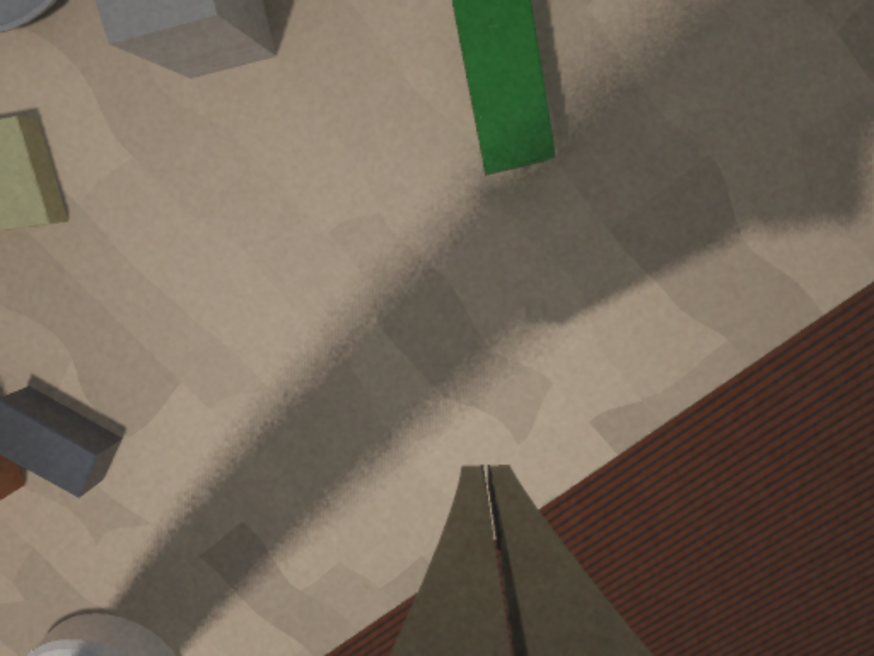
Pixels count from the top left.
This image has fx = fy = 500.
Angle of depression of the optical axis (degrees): 75 deg
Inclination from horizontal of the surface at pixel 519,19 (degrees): 0 deg
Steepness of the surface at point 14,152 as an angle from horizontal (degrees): 0 deg
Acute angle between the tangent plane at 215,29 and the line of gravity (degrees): 0 deg
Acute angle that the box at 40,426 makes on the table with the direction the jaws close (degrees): 32 deg
